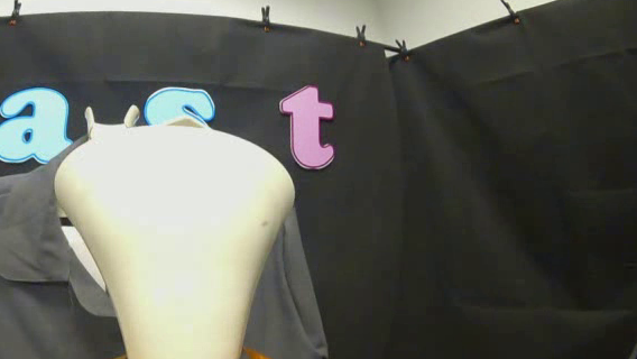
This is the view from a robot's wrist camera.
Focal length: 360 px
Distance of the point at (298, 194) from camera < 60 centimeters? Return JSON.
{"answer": false}

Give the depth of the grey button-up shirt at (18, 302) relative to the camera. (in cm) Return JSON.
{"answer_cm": 25}

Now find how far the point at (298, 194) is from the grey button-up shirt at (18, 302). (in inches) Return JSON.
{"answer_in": 35}

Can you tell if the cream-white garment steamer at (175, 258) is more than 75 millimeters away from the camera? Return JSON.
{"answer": true}

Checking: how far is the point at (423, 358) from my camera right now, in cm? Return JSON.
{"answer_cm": 109}

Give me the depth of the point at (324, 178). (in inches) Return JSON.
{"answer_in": 46}

